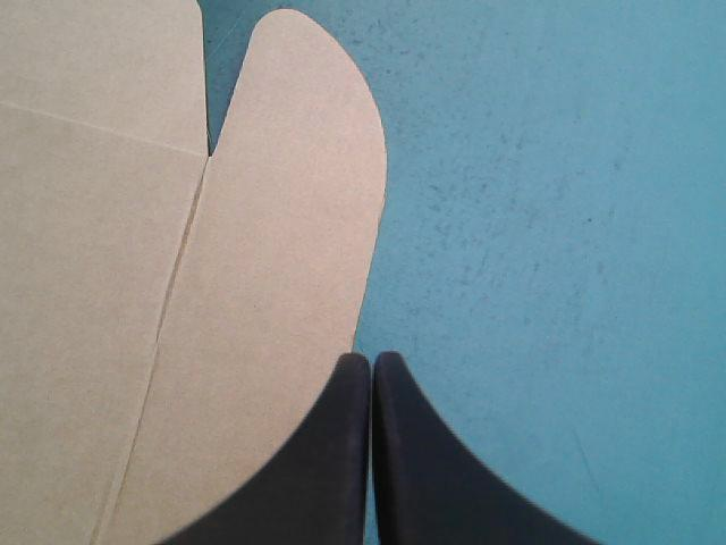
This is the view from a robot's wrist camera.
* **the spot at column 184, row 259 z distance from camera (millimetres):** 300
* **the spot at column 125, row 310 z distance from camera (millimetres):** 290
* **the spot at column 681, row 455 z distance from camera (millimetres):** 314
